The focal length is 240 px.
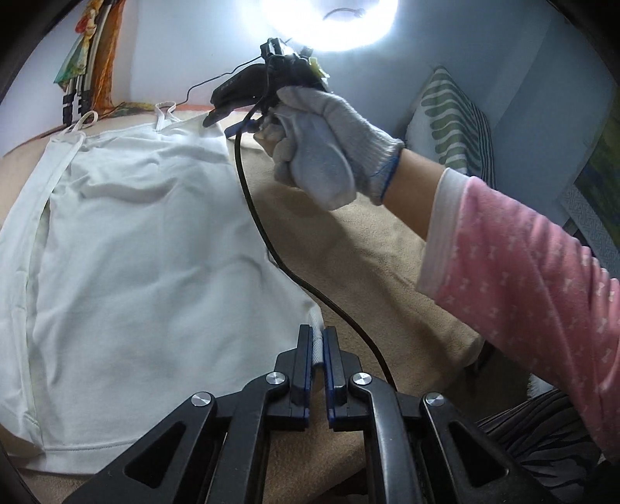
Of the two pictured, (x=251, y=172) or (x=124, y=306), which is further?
(x=251, y=172)

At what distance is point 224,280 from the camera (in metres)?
0.146

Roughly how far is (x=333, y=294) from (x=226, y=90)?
251 mm

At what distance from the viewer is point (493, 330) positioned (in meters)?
0.142

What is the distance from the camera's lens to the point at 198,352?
11.0cm

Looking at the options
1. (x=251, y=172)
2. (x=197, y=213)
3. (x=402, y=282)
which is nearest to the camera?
(x=197, y=213)

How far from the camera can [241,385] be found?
4.16 inches

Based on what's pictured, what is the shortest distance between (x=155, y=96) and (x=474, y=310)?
25.76 inches

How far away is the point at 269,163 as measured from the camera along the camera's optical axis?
11.31 inches

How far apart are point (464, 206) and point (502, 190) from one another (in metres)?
1.230

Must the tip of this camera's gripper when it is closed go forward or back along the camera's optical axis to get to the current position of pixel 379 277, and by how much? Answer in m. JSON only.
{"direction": "forward", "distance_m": 0.089}

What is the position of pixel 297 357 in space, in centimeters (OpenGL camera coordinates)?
(-0.7, -3.6, -9.2)

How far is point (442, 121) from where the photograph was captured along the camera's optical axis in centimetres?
61.1

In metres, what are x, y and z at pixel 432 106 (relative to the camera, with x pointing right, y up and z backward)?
(0.413, 0.562, -0.608)

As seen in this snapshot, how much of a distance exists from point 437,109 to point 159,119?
0.819 meters

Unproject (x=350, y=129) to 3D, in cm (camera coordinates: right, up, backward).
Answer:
(3.2, 11.9, -17.8)

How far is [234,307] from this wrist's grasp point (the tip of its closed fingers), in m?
0.049

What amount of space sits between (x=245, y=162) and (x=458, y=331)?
320 millimetres

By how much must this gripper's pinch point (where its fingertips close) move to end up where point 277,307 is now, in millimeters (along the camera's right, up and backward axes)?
(-23, 10, -15)

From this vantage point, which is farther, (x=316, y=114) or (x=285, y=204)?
(x=285, y=204)

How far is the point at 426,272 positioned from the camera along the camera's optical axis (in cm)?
17.4

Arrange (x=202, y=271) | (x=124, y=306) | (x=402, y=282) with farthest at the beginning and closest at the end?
(x=402, y=282)
(x=202, y=271)
(x=124, y=306)

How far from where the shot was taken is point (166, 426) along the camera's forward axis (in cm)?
4.8

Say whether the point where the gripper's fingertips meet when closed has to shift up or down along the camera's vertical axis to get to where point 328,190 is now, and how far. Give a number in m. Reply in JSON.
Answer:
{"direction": "up", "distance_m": 0.100}

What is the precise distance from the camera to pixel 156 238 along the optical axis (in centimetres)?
14.6

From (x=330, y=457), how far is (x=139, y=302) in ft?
0.469

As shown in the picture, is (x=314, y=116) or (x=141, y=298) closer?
(x=141, y=298)
